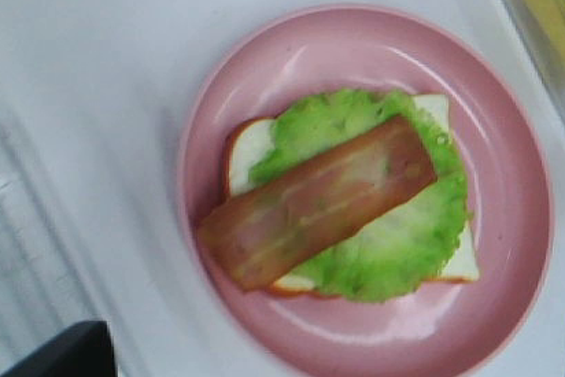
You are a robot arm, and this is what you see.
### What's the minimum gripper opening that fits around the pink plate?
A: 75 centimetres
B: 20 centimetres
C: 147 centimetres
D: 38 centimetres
B: 20 centimetres

